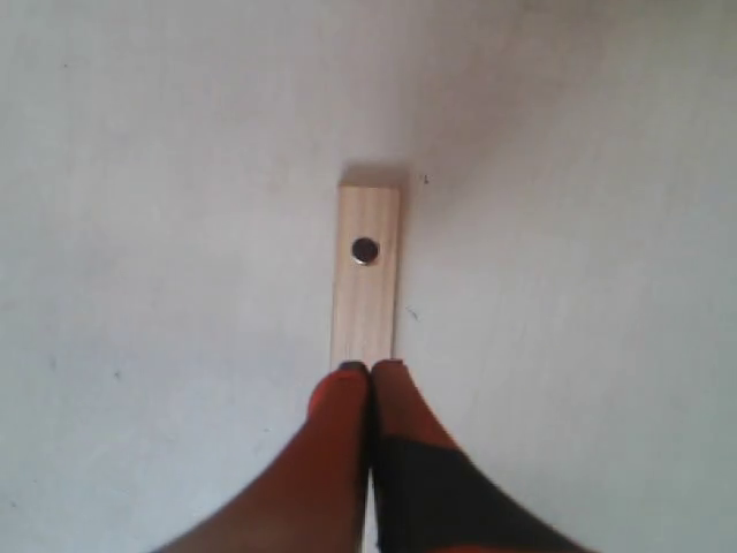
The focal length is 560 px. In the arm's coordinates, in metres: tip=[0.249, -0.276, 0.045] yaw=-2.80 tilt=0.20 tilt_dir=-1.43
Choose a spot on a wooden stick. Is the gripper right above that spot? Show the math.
Wooden stick: pixel (364, 290)
Going straight down, the gripper lands at: (365, 332)
Gap right in the image ≈ -0.001 m
Gap up in the image ≈ 0.013 m
Image right, in the arm's axes = (cos(yaw), sin(yaw)) = (cos(-2.80), sin(-2.80)) = (-0.942, -0.335)
Image up, in the arm's axes = (-sin(yaw), cos(yaw)) = (0.335, -0.942)
Move = gap right × image right + gap up × image up = -0.001 × (-0.942, -0.335) + 0.013 × (0.335, -0.942) = (0.005, -0.012) m
New position = tip + move = (0.249, -0.276) + (0.005, -0.012) = (0.254, -0.288) m
Distance to move = √(0.005² + (-0.012)²) = 0.013 m
Lined up (within 0.02 m)? 0.013 < 0.02, so yes
